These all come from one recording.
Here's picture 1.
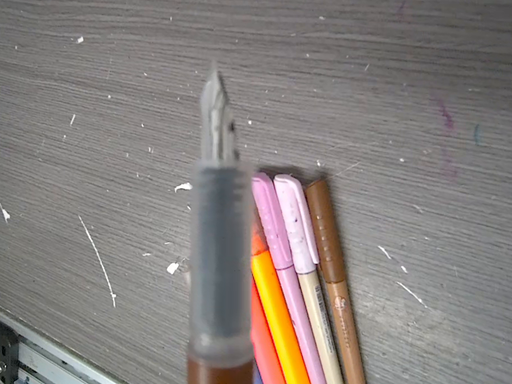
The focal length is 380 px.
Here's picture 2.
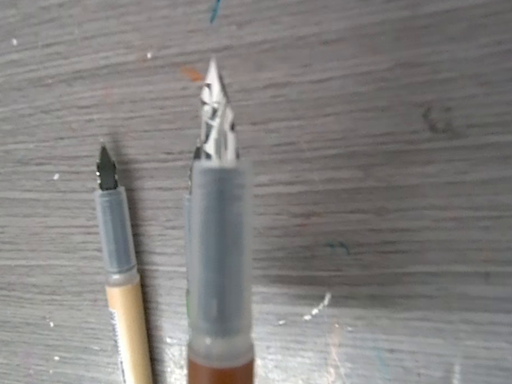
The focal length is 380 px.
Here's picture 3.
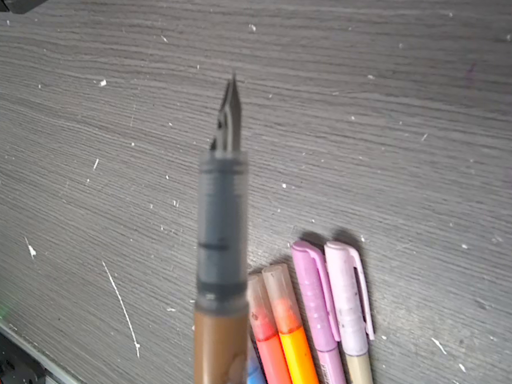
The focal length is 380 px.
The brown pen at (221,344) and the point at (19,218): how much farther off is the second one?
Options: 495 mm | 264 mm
264 mm
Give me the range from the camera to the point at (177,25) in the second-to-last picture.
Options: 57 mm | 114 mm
114 mm
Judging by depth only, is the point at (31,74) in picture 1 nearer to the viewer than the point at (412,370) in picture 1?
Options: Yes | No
No
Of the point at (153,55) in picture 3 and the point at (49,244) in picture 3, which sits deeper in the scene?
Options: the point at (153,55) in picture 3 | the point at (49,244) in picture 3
the point at (49,244) in picture 3
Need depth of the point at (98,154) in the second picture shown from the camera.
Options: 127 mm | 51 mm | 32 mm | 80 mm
127 mm
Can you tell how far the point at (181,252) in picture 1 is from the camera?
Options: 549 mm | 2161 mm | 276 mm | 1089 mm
276 mm
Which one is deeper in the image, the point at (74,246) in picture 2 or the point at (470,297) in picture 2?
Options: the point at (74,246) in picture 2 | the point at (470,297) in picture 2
the point at (74,246) in picture 2
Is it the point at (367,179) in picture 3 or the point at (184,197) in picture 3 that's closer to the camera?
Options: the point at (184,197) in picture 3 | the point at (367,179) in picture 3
the point at (367,179) in picture 3
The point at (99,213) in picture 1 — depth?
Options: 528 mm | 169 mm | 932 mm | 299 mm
299 mm
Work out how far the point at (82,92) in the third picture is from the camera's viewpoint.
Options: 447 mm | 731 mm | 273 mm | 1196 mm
273 mm
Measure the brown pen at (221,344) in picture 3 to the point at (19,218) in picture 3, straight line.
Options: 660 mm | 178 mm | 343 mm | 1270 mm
343 mm
